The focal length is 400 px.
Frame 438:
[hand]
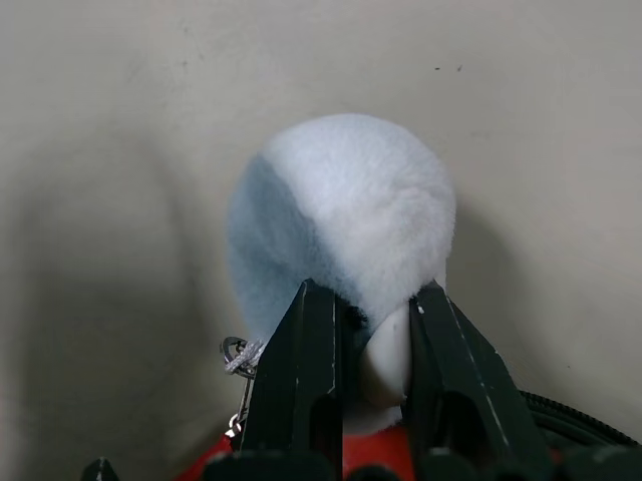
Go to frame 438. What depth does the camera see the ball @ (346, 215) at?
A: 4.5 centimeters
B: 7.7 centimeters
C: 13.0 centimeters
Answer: B: 7.7 centimeters
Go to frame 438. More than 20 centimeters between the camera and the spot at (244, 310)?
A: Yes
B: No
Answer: B: No
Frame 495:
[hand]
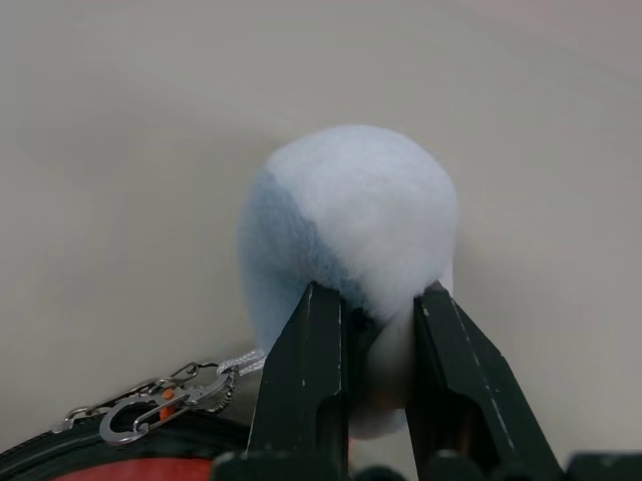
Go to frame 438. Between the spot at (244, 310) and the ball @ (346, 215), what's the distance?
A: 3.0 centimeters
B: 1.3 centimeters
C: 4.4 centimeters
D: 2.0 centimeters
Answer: C: 4.4 centimeters
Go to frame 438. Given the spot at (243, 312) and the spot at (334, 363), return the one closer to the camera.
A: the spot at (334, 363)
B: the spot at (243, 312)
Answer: A: the spot at (334, 363)
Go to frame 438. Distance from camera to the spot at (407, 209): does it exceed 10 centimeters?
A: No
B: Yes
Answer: A: No
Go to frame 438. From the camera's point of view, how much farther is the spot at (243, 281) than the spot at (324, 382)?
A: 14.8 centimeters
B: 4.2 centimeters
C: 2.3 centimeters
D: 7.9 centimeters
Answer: B: 4.2 centimeters
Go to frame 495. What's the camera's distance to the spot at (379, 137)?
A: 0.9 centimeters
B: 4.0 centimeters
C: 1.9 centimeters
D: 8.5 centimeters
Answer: D: 8.5 centimeters
